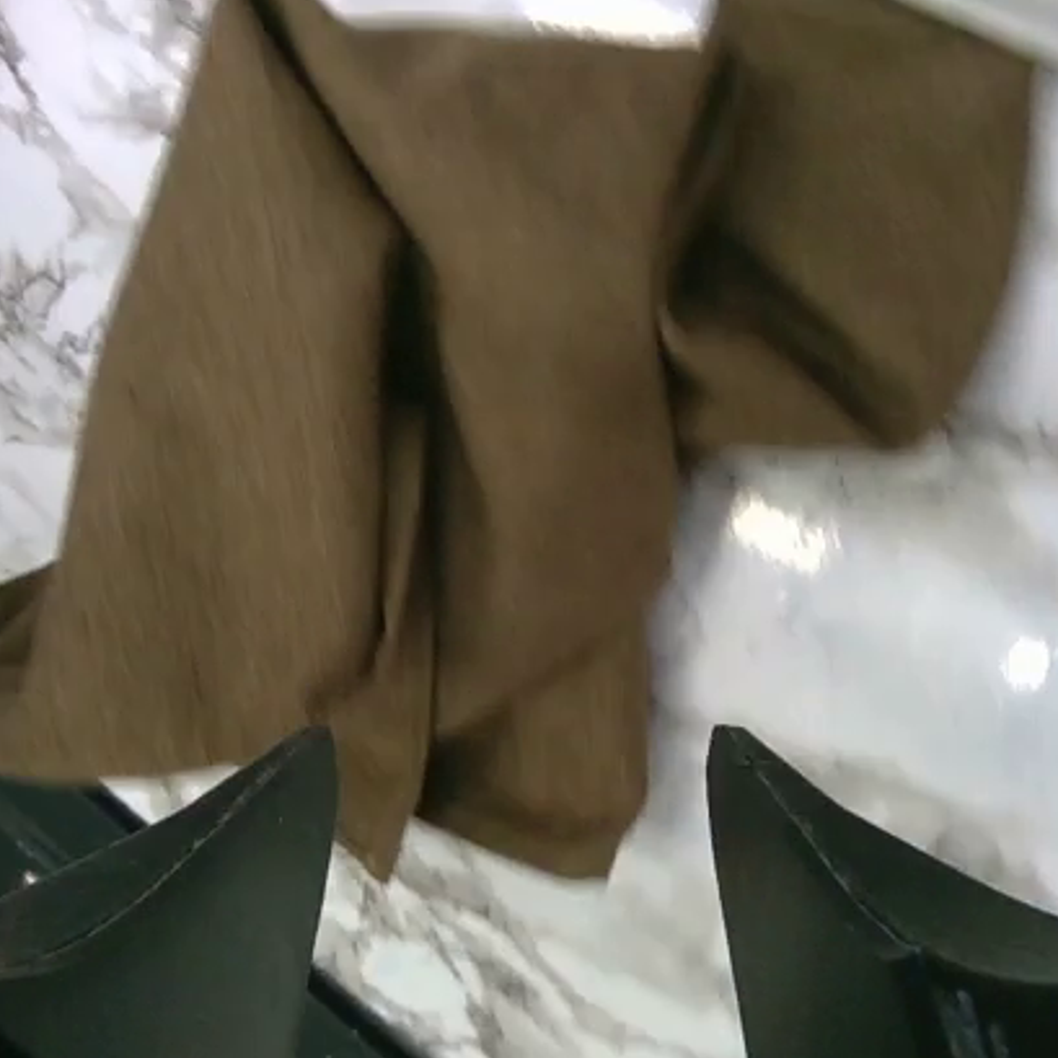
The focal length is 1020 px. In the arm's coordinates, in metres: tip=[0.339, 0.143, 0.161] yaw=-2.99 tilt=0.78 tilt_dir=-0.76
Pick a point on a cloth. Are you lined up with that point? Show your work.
Cloth: pixel (459, 285)
Spot straight below the gripper: (822, 555)
Error right in the picture ≈ -0.061 m
Error up in the picture ≈ 0.068 m
Picture right, in the arm's axes = (cos(yaw), sin(yaw)) = (cos(-2.99), sin(-2.99)) = (-0.989, -0.151)
Picture up, in the arm's axes = (-sin(yaw), cos(yaw)) = (0.151, -0.989)
Move = error right · picture right + error up · picture up = -0.061 · (-0.989, -0.151) + 0.068 · (0.151, -0.989) = (0.071, -0.058) m
Goal = tip + move = (0.339, 0.143) + (0.071, -0.058) = (0.410, 0.085) m
Length of the move = √(0.071² + (-0.058)²) = 0.092 m
Lined up (within 0.02 m)? 0.092 ≥ 0.02, so no
